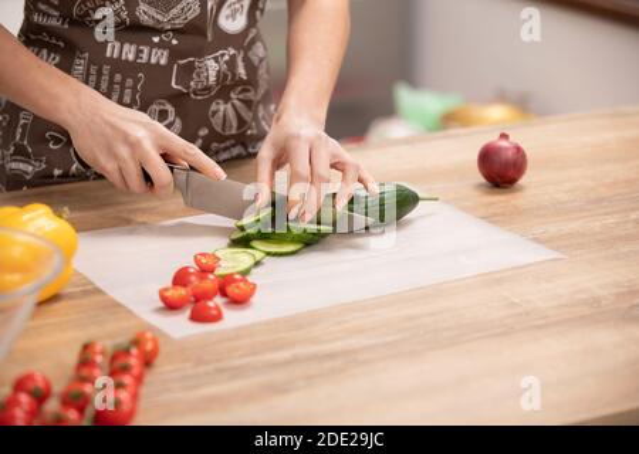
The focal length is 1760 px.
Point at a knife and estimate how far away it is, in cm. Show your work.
Position in the image: (237, 197)
Edge pixels: (146, 178), (368, 226)
Apparent span = sqrt((368 - 146)**2 + (226 - 178)**2) = 227 px
Real span ~ 23.3 cm
Depth = focal length * real span / apparent span = 1760 * 23.3 / 227 = 180.7 cm
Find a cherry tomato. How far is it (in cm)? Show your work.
Position in the image: (118, 410)
Edge pixels: (97, 424), (132, 397)
Apparent span = sqrt((132 - 97)**2 + (424 - 397)**2) = 44 px
Real span ~ 3.5 cm
Depth = focal length * real span / apparent span = 1760 * 3.5 / 44 = 140.0 cm
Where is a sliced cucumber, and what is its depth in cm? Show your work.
Position in the image: (277, 247)
Edge pixels: (252, 246), (303, 247)
Apparent span = sqrt((303 - 252)**2 + (247 - 246)**2) = 51 px
Real span ~ 5.0 cm
Depth = focal length * real span / apparent span = 1760 * 5.0 / 51 = 172.5 cm
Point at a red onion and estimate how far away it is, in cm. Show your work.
Position in the image: (501, 162)
Edge pixels: (500, 134), (507, 186)
Apparent span = sqrt((507 - 500)**2 + (186 - 134)**2) = 52 px
Real span ~ 5.8 cm
Depth = focal length * real span / apparent span = 1760 * 5.8 / 52 = 196.3 cm
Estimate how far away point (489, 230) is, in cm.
178.9
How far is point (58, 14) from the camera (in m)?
1.937
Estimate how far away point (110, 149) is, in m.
1.789
